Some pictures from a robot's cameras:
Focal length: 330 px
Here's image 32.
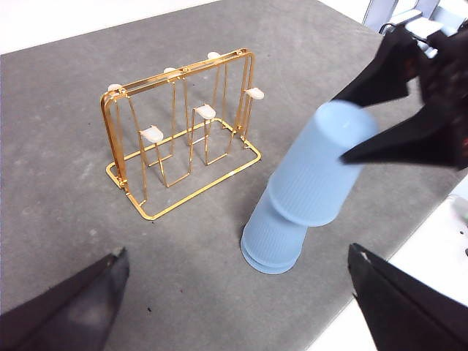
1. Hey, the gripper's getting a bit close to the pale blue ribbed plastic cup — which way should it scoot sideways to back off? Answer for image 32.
Left
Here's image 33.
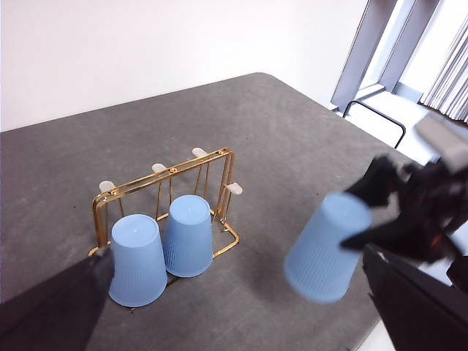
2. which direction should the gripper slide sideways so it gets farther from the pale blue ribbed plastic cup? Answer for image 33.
Left
